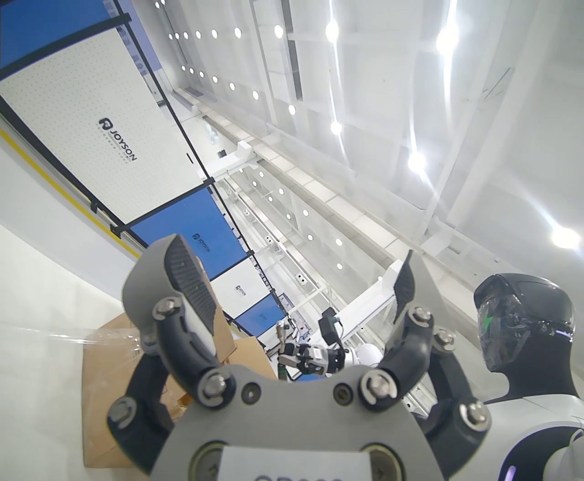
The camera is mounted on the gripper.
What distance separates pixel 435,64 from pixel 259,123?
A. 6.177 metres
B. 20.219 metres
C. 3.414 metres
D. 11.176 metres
A.
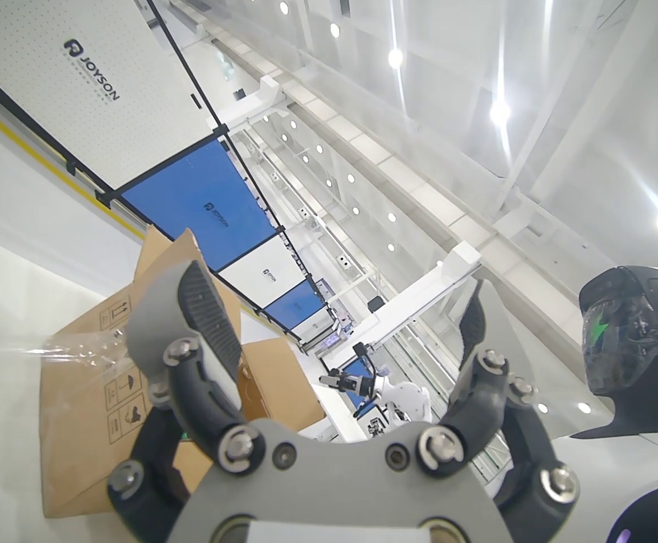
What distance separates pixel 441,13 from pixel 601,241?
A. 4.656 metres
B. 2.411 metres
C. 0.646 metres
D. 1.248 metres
A.
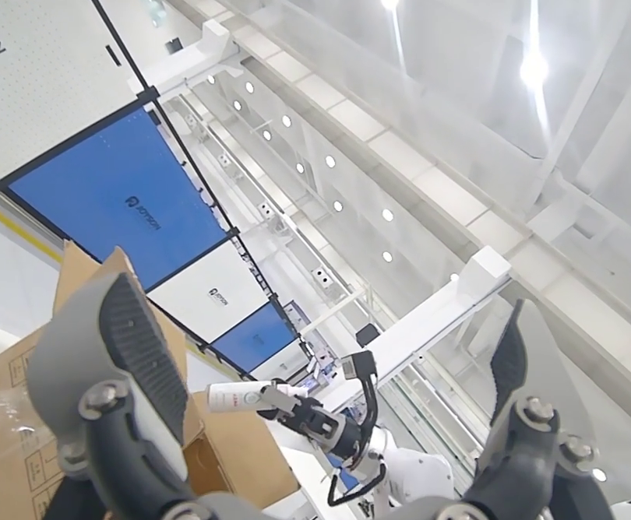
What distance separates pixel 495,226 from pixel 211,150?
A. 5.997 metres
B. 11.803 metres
A.
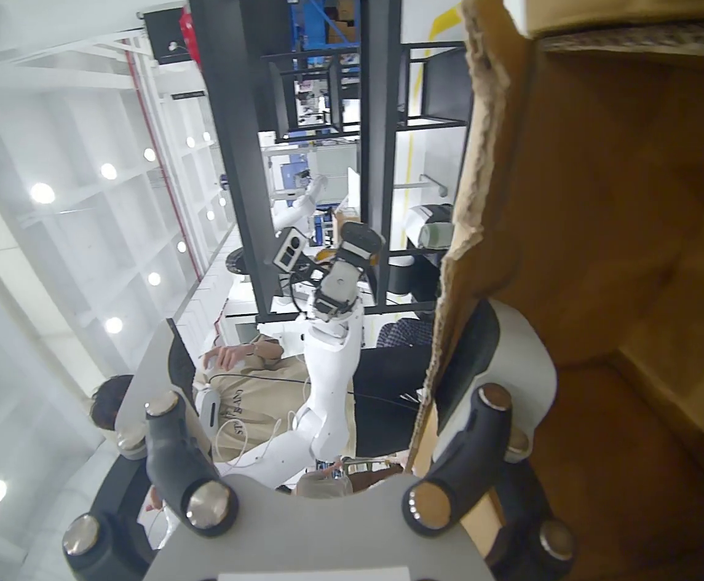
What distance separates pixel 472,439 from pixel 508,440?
0.010 metres.
